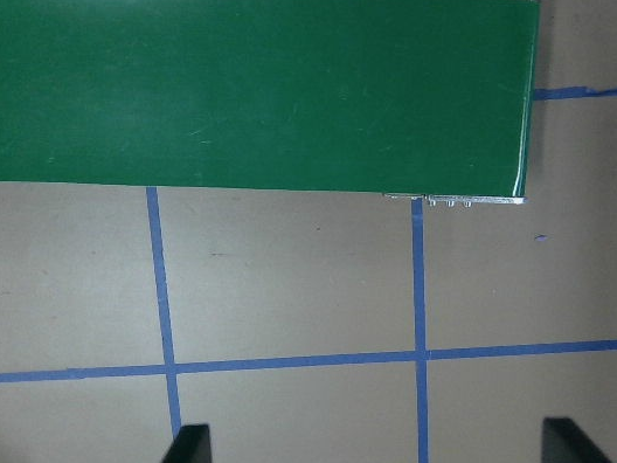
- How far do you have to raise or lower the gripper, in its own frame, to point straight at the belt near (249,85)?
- up 14.7 centimeters
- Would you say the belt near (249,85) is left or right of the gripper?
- left
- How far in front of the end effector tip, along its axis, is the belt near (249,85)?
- ~27.5 centimeters
